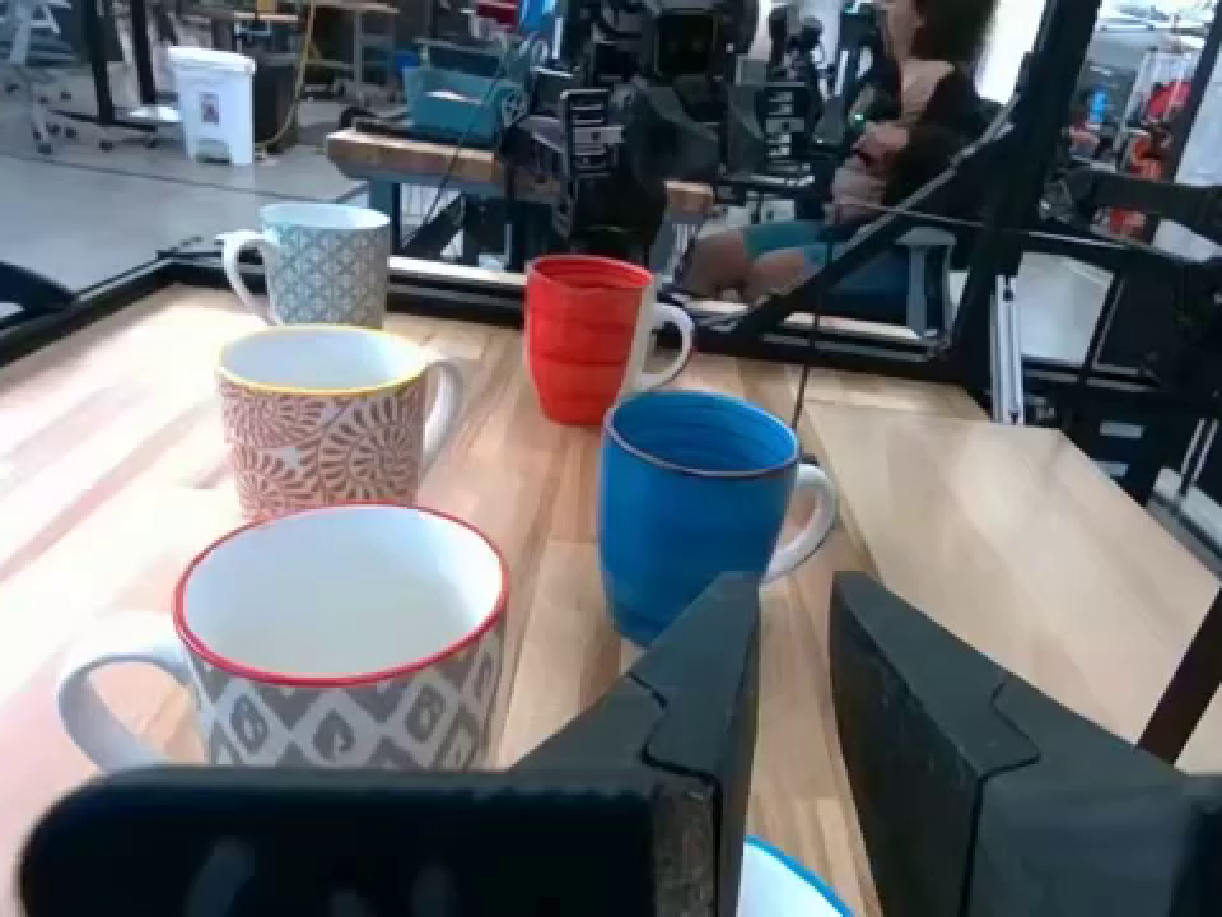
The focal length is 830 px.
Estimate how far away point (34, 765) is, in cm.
27.8
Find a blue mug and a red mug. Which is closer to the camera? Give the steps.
Blue mug: pixel (698, 510), depth ≈ 33.5 cm
Red mug: pixel (591, 332), depth ≈ 54.2 cm
Compare the depths: 33.5 < 54.2
Answer: blue mug
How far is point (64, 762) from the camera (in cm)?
28.1
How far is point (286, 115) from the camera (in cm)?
498.6
